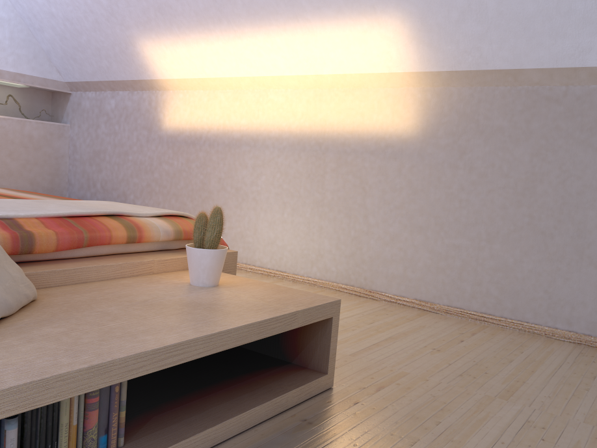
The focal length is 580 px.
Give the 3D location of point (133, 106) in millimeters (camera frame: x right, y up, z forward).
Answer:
(-1310, 931, 4603)

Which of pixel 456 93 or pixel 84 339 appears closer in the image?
pixel 84 339

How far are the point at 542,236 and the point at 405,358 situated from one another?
3.50ft

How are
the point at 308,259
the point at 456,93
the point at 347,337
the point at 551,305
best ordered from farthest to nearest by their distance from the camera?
the point at 308,259 > the point at 456,93 > the point at 551,305 > the point at 347,337

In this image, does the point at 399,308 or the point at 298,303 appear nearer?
the point at 298,303

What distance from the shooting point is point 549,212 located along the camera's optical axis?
9.35 feet

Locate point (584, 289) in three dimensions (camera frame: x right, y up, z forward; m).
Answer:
(1.38, -0.32, 2.77)

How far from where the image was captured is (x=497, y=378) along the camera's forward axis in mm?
2178

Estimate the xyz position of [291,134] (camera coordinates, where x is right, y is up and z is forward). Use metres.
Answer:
(-0.04, 0.58, 3.73)

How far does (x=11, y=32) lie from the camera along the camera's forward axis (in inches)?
180

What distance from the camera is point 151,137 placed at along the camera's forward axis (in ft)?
14.8

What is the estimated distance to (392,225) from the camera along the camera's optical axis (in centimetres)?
334

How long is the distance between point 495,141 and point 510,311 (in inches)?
34.9

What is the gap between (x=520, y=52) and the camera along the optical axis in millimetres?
2782

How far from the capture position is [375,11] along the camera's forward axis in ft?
9.87

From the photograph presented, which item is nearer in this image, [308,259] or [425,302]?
[425,302]

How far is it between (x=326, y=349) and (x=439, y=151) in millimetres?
1641

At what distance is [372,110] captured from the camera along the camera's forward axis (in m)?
3.39

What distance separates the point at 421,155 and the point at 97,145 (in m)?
2.92

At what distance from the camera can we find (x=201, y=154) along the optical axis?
419 cm

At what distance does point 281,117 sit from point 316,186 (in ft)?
1.73

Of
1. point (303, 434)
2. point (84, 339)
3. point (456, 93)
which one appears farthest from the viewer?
point (456, 93)

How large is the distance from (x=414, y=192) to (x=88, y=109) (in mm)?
3074
